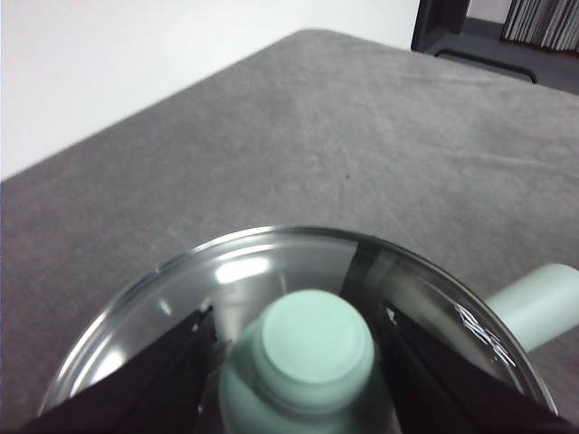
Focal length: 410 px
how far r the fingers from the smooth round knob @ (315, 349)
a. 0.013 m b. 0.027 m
b.
